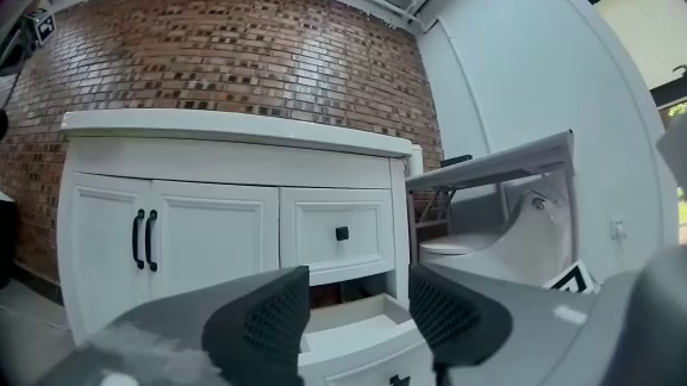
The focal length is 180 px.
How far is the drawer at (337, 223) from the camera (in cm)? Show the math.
True size ~ 21.2 cm
Edge pixels: (337, 190), (337, 280)
Size in pixels = 280 - 190 = 90 px
Distance from the camera = focal length * true size / size in pixels = 180 * 21.2 / 90 = 42.4 cm
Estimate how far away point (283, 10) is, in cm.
100.4
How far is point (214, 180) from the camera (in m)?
0.320
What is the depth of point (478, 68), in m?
0.997
